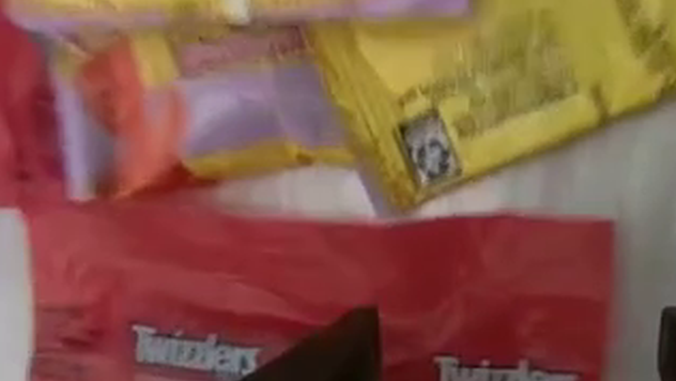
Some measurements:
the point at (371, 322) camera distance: 3.9 inches.
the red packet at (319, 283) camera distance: 5.0 inches.
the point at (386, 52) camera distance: 4.8 inches.
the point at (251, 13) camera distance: 4.7 inches.
